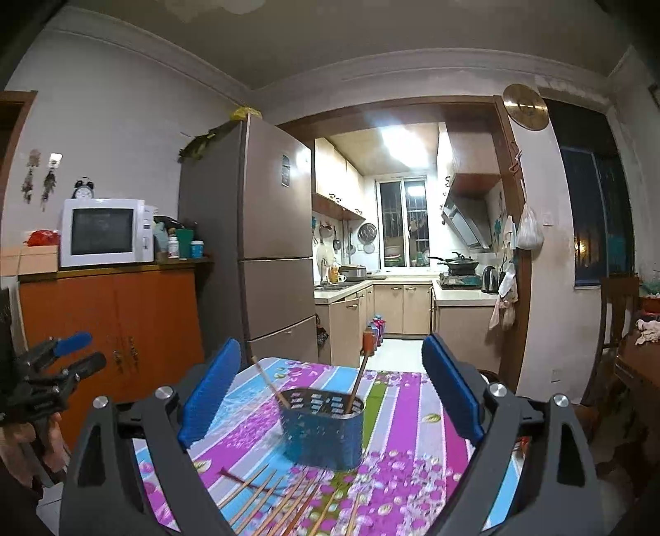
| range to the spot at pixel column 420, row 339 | 309 cm |
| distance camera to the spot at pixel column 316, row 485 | 31 cm |
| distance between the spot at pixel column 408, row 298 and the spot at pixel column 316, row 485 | 296 cm |
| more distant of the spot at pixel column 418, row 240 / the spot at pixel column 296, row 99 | the spot at pixel column 418, row 240 |
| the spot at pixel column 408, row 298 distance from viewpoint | 310 cm |
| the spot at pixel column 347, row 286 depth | 279 cm |
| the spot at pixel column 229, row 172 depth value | 105 cm |
